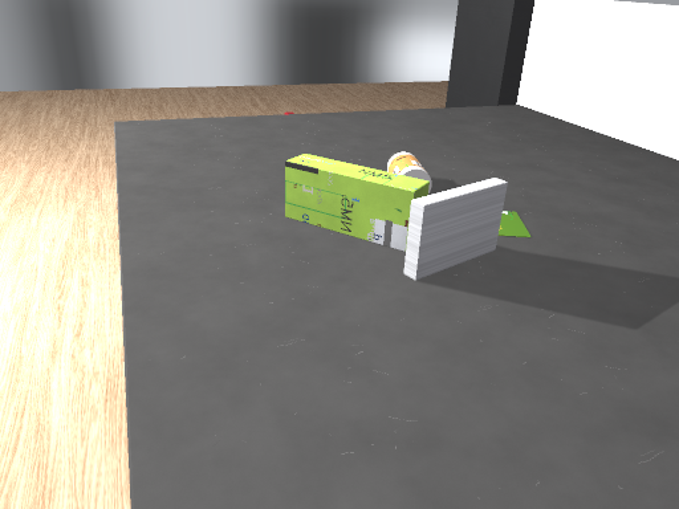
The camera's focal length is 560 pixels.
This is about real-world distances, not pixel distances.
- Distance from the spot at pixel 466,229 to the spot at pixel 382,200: 10.2 cm
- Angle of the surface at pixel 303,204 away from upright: 0 deg
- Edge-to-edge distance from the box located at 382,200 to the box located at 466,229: 3.6 cm
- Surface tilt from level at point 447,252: 90 deg
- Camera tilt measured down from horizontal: 27 deg
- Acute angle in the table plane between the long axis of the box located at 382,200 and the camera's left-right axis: 32 deg
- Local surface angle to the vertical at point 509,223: 90 deg
